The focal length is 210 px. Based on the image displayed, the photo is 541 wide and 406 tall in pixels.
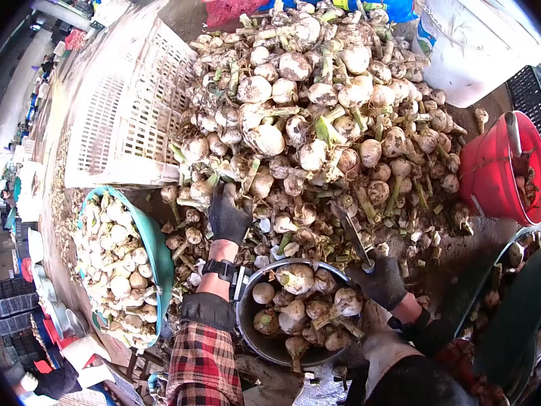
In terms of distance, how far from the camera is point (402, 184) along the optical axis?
0.382 meters

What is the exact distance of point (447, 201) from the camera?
15.82 inches

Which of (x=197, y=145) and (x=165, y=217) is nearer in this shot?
(x=197, y=145)

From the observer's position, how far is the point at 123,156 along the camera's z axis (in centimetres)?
37.3

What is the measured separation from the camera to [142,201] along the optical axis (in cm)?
64.8

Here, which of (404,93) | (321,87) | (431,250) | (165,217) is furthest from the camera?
(165,217)

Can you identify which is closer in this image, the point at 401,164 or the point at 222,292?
the point at 222,292

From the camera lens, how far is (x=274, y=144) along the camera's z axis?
0.327 meters

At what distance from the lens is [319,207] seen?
0.480 metres

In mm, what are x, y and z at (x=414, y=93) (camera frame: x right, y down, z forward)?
(342, -267, 356)

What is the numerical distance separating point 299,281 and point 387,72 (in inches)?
18.15

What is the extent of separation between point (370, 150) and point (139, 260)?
569 mm

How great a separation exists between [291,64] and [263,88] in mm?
65

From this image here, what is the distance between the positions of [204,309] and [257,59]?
1.452 feet

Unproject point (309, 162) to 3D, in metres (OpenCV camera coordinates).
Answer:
(0.064, -0.067, 0.334)

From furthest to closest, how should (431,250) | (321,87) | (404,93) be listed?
1. (431,250)
2. (404,93)
3. (321,87)

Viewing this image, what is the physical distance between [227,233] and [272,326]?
9.48 inches

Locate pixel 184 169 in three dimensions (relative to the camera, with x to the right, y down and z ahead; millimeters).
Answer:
(-253, -99, 571)

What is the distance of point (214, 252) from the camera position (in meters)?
0.350

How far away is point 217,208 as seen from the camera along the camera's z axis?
38.9 centimetres

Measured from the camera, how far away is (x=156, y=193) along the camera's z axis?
2.082 feet

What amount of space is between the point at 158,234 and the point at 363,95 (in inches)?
24.71
